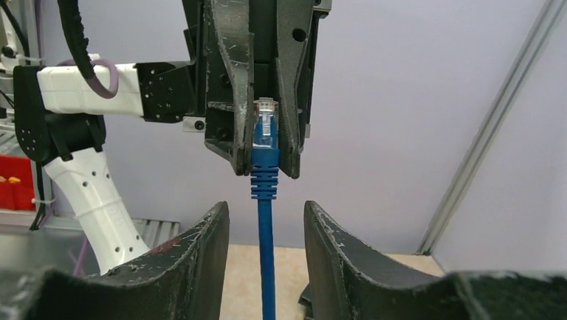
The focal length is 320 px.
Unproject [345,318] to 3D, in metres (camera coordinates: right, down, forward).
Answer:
(0.012, 0.031, 0.061)

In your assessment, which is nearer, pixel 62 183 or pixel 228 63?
pixel 228 63

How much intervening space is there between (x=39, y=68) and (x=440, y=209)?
3.128ft

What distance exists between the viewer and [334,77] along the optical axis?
699 millimetres

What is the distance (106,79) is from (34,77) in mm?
121

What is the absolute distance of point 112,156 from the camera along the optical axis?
2.278 feet

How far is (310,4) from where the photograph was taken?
16.9 cm

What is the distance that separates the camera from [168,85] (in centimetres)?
28.8

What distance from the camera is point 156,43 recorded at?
607mm

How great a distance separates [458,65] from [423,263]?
0.53m

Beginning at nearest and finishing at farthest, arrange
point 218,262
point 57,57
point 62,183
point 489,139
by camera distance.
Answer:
1. point 218,262
2. point 62,183
3. point 57,57
4. point 489,139

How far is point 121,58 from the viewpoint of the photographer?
0.61 meters

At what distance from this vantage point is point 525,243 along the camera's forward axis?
70.5 centimetres

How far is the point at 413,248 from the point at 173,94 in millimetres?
917

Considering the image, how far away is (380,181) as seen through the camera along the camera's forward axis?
0.85m

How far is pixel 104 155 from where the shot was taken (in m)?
0.45

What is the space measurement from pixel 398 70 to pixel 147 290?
756mm

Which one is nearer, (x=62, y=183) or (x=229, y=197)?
(x=62, y=183)

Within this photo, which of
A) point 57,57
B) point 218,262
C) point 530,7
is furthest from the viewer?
point 530,7

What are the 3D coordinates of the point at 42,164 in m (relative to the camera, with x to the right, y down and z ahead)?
(-0.315, 0.005, 0.405)

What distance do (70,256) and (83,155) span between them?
1.083 feet

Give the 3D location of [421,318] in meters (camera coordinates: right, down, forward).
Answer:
(0.017, 0.019, 0.038)

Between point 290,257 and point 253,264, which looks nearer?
point 253,264
